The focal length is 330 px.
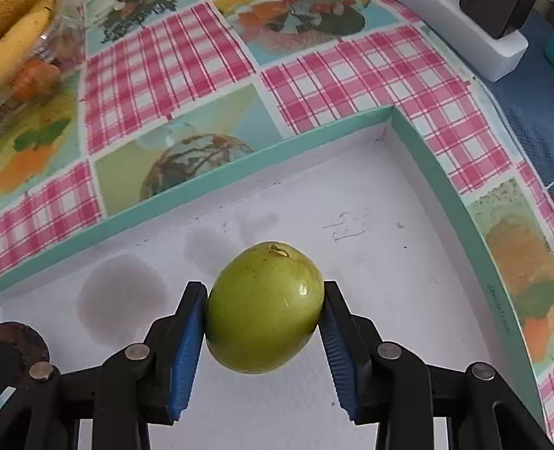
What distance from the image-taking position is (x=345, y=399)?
76 mm

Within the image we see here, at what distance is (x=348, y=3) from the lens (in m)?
0.21

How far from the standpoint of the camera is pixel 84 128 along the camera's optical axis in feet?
0.65

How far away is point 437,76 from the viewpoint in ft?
0.59

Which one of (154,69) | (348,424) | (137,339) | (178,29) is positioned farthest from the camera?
(178,29)

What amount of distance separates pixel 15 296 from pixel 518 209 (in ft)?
1.07

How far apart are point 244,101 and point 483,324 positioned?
7.27 inches

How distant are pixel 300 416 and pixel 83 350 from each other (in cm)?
12.7

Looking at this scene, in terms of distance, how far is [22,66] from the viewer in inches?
7.13

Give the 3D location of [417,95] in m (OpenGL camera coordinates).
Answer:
(0.089, 0.079, -0.179)

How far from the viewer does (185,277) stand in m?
0.17

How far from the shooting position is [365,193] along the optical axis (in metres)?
0.17

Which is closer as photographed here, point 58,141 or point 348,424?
point 348,424

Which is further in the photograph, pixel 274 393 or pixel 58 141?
pixel 58 141

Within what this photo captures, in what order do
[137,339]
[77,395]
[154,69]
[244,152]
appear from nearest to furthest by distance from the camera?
1. [77,395]
2. [137,339]
3. [244,152]
4. [154,69]

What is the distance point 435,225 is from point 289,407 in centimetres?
11.8

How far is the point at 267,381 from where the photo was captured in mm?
146

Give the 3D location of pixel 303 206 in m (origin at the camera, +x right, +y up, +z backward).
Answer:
(0.014, 0.009, -0.170)

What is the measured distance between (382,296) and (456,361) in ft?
0.18

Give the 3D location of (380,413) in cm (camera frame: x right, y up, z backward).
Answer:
(2.6, -4.6, -6.7)

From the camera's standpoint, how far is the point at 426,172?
0.492 ft

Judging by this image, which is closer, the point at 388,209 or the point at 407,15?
the point at 388,209

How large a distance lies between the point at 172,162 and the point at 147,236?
0.151 ft
